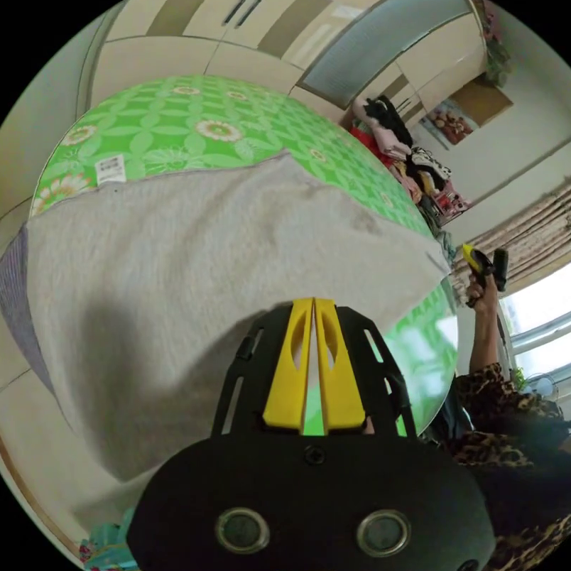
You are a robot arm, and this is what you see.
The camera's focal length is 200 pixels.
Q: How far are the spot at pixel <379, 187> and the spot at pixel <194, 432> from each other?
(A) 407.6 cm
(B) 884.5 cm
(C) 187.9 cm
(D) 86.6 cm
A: D
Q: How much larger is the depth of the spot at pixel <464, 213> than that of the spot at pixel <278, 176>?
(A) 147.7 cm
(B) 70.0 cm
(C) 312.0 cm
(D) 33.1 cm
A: A
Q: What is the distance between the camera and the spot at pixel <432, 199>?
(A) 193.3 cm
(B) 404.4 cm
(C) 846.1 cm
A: A
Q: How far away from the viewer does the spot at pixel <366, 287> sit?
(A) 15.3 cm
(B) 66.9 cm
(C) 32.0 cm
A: C
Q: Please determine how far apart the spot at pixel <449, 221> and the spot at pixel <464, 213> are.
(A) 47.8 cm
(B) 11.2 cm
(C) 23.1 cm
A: C
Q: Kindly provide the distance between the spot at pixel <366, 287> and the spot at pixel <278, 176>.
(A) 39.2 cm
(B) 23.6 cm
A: B
